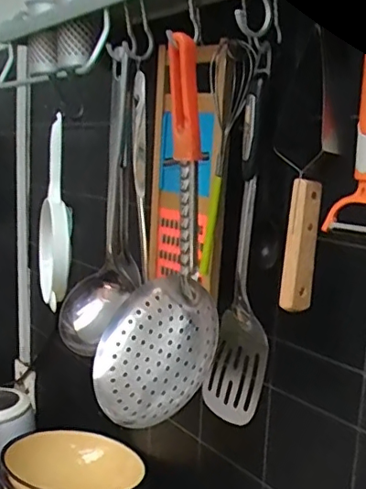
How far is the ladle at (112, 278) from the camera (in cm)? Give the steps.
Endpoints: (128, 43), (66, 347)
Actual size ≈ 31.7 cm
Size in pixels = √((128 - 66)² + (347 - 43)²) = 310 px
Focal length ≈ 550 px
Distance from the camera = focal length × actual size / size in pixels = 550 × 31.7 / 310 = 56.2 cm
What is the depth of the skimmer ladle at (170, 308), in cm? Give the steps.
Endpoints: (195, 42), (109, 419)
Actual size ≈ 34.7 cm
Size in pixels = √((195 - 109)² + (419 - 42)²) = 387 px
Distance from the camera = focal length × actual size / size in pixels = 550 × 34.7 / 387 = 49.3 cm
